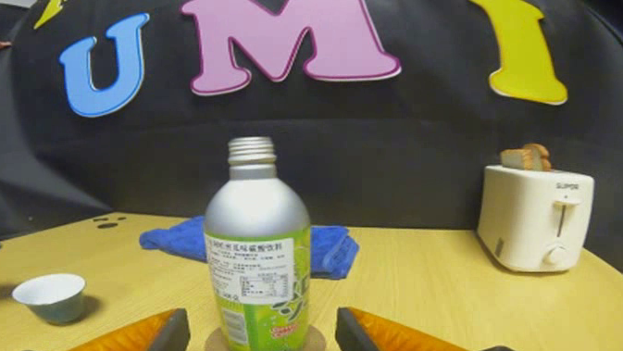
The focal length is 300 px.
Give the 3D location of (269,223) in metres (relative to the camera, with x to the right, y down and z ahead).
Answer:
(-0.022, 0.030, 0.157)

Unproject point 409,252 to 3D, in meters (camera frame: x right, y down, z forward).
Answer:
(0.144, 0.119, 0.396)

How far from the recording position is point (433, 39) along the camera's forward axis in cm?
43.0

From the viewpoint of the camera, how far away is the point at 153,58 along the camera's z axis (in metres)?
0.528

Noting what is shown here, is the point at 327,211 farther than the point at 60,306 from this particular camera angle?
Yes

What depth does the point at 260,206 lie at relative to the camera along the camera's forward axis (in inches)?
6.32

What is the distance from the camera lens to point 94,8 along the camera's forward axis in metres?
0.472

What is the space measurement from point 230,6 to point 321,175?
40.5 cm

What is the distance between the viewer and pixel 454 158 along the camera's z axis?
1.582 feet

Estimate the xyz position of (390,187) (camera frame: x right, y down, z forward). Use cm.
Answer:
(14.2, 2.2, 51.8)

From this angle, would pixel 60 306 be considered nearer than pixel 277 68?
Yes

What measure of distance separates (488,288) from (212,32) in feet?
2.057

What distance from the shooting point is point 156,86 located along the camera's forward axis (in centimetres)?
53.9

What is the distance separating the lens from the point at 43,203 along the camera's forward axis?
1.612ft

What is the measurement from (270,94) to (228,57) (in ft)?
0.379

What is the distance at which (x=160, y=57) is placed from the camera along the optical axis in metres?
0.525

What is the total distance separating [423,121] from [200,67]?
42.4cm

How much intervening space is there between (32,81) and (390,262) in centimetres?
90.8

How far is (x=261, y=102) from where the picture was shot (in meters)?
0.515

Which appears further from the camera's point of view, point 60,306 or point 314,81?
point 314,81

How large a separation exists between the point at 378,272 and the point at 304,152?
0.912ft
